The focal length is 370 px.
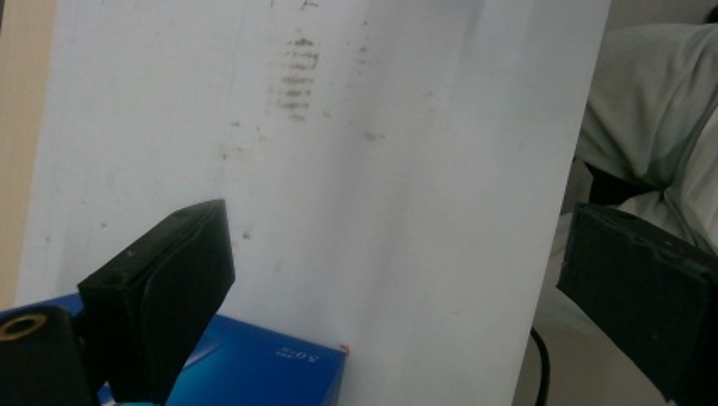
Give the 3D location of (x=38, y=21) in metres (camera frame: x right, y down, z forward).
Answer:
(-0.328, -0.186, 0.374)

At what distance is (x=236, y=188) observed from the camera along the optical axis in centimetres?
33.7

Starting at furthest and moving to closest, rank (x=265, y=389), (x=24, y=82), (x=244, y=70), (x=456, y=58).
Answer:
(x=24, y=82), (x=244, y=70), (x=456, y=58), (x=265, y=389)

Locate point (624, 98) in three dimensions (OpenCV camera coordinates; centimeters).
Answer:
(28.9, -11.4, 39.8)

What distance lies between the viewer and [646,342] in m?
0.070

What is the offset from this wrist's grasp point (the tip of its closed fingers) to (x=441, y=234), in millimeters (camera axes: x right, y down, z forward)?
(58, 18, 193)

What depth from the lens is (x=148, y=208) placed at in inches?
13.91

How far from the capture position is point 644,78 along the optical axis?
0.387 meters

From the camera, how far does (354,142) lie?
1.039 feet

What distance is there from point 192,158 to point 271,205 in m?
0.091

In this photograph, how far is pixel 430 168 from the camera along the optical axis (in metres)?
0.306

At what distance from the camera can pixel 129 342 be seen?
0.062 metres

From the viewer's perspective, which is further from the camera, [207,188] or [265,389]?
[207,188]

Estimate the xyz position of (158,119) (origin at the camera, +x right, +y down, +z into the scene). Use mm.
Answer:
(-192, -80, 349)

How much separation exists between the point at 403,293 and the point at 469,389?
0.316 ft

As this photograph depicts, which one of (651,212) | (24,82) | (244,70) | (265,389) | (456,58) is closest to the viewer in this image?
(265,389)

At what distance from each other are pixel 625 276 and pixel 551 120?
0.822 feet

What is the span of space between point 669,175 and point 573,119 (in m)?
0.241

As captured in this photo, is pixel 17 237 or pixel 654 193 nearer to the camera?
pixel 17 237

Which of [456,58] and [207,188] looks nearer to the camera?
[456,58]

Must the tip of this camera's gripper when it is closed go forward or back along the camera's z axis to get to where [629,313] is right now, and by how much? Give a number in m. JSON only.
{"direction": "back", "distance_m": 0.040}

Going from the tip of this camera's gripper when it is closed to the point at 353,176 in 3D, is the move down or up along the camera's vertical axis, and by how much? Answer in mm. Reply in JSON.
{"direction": "up", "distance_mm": 30}

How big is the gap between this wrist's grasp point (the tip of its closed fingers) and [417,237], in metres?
0.201

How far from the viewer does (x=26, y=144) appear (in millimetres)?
377

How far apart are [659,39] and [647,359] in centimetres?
46.5

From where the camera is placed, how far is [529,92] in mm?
292

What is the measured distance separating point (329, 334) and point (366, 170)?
148 mm
